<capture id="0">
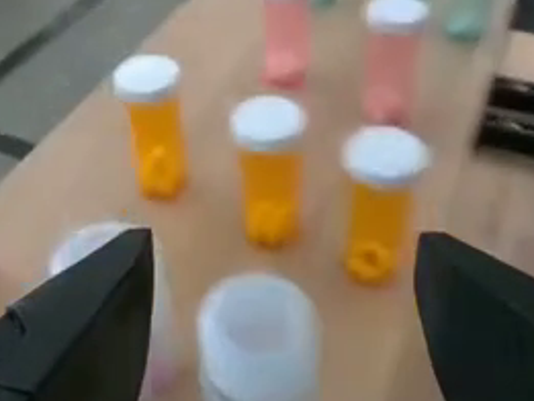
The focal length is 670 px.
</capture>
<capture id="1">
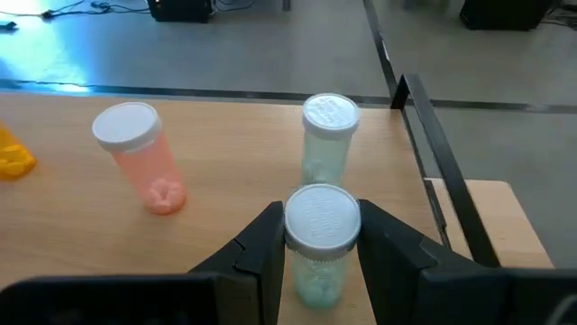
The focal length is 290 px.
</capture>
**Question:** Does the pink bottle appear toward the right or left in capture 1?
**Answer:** left

